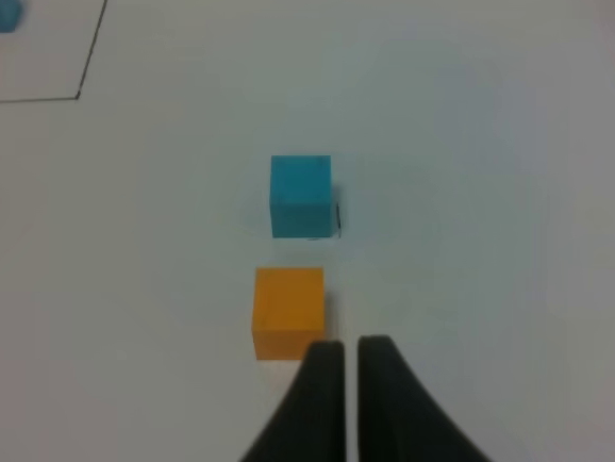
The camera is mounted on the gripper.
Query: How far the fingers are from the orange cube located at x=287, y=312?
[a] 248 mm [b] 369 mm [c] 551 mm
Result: a
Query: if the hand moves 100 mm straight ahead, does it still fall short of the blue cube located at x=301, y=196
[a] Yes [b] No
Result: a
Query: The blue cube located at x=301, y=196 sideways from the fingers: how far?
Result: 8 mm left
